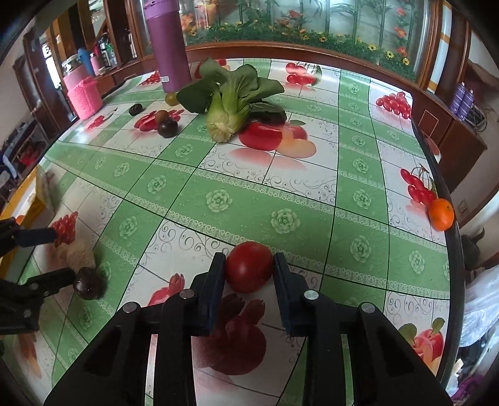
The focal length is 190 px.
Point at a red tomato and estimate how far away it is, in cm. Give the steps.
Position in the image: (249, 265)
Endpoints: (249, 240), (249, 293)
Size in pixels = 293 - 240 = 53 px
Real size ≈ 3.2 cm
Distance from the camera = focal length × real size / size in pixels = 190 × 3.2 / 53 = 11.5 cm
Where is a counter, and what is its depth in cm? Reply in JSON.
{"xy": [280, 187], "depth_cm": 16.7}
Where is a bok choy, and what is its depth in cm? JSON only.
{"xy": [229, 103], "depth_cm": 18.7}
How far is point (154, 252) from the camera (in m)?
0.136
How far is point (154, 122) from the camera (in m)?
0.245
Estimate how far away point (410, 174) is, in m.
0.175
